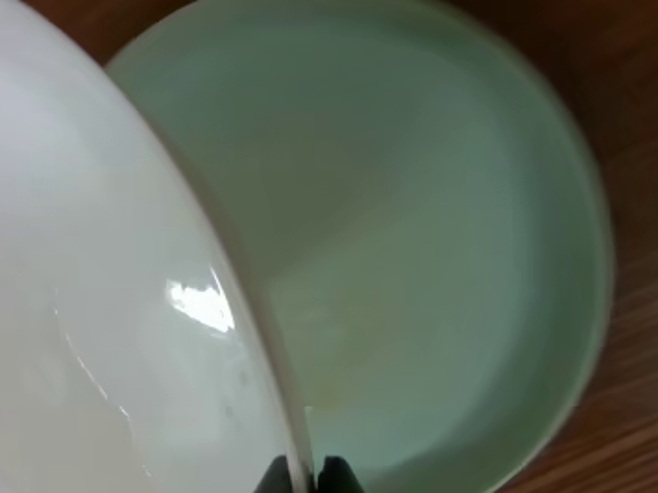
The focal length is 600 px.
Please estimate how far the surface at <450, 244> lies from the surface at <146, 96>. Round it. 12 cm
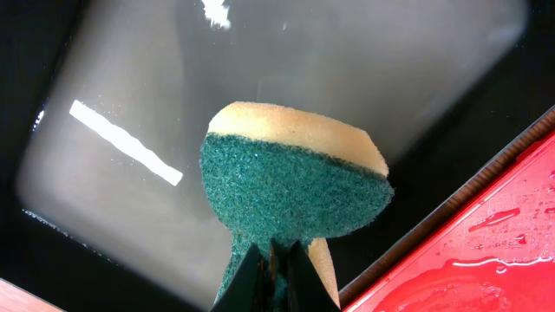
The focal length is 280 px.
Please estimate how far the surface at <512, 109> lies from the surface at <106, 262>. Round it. 24 cm
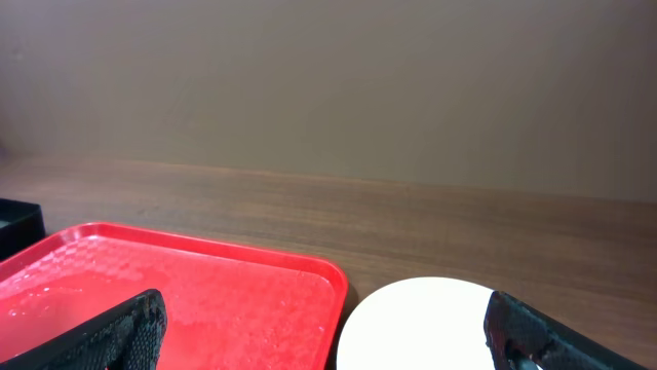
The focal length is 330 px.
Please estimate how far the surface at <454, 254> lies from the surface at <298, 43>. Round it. 41 cm
